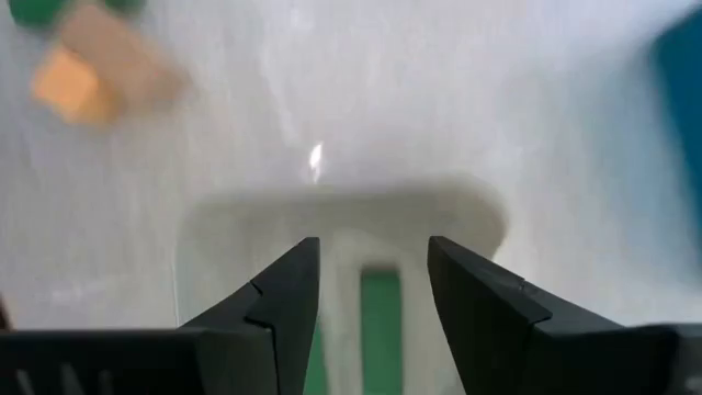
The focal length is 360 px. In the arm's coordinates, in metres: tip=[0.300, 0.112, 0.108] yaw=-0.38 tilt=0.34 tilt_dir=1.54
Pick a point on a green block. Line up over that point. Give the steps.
Green block: pixel (380, 318)
Going straight down, the gripper lands at: (386, 216)
Offset right in the picture ≈ -0.004 m
Offset up in the picture ≈ -0.061 m
Picture right, in the arm's axes = (cos(yaw), sin(yaw)) = (cos(-0.38), sin(-0.38)) = (0.929, -0.371)
Picture up, in the arm's axes = (-sin(yaw), cos(yaw)) = (0.371, 0.929)
Move = offset right × picture right + offset up × picture up = -0.004 × (0.929, -0.371) + (-0.061) × (0.371, 0.929) = (-0.026, -0.055) m
Target = tip + move = (0.300, 0.112) + (-0.026, -0.055) = (0.274, 0.057) m
Length of the move = √((-0.026)² + (-0.055)²) = 0.061 m
Already lined up (within 0.02 m)? 0.061 ≥ 0.02, so no
